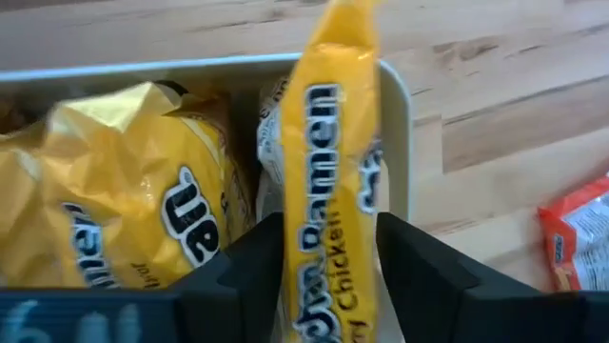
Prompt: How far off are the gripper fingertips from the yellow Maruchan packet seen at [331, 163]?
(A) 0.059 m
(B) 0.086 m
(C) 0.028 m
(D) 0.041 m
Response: D

